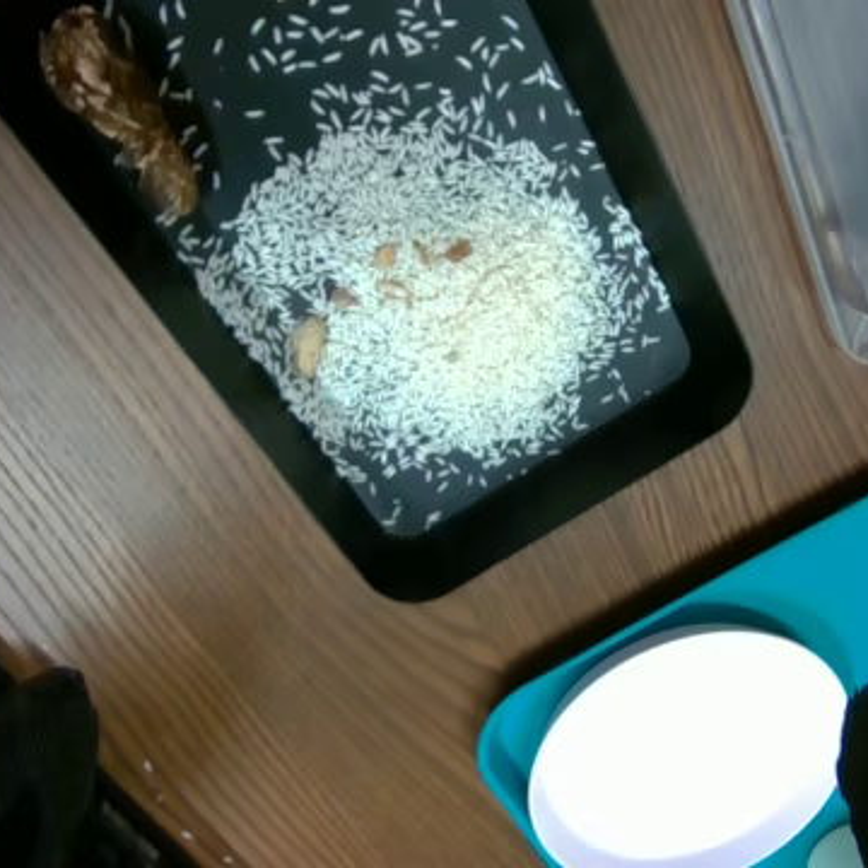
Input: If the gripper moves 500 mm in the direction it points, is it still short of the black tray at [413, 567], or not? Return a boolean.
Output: False
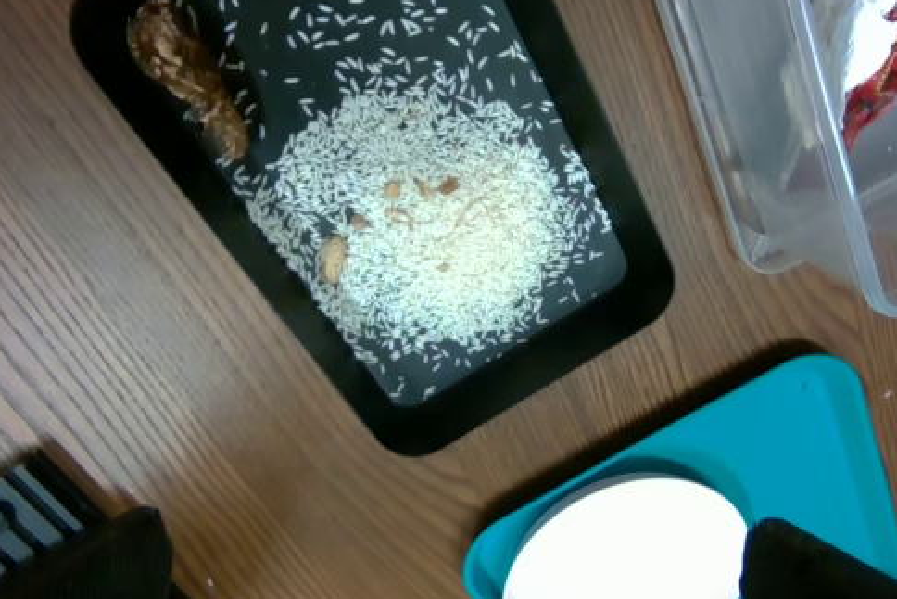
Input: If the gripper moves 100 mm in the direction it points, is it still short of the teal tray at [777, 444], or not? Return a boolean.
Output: True
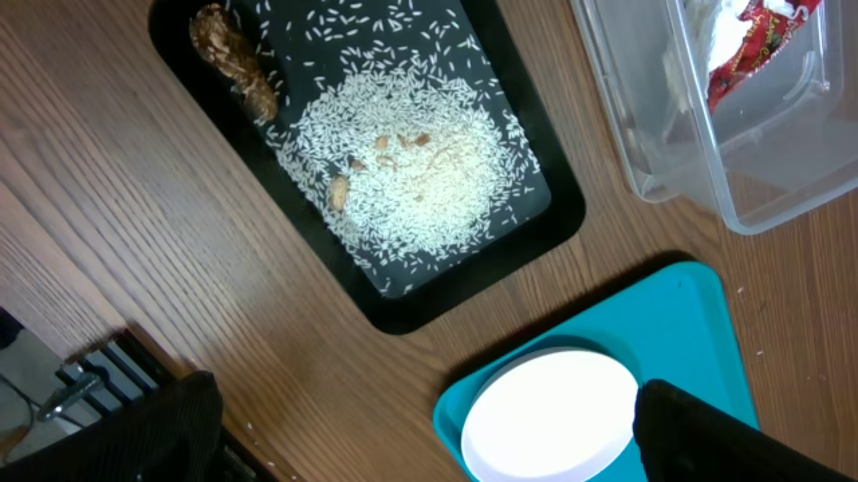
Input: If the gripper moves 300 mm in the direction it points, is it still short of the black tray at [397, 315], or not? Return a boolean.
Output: False
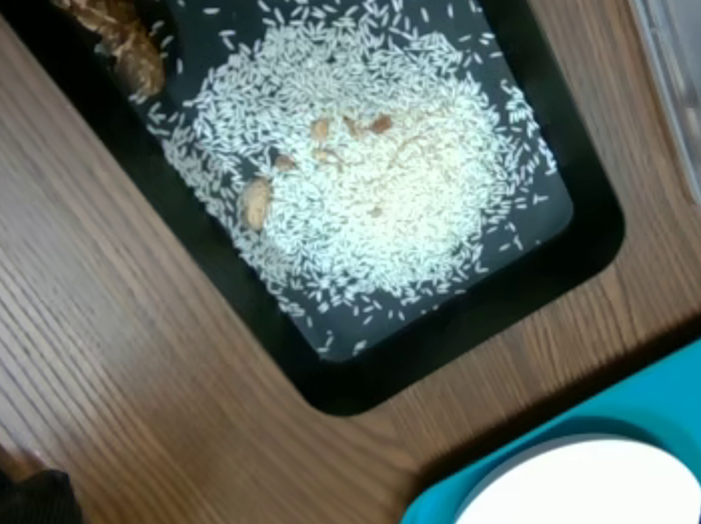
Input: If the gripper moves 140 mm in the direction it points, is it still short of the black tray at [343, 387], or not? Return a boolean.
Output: True
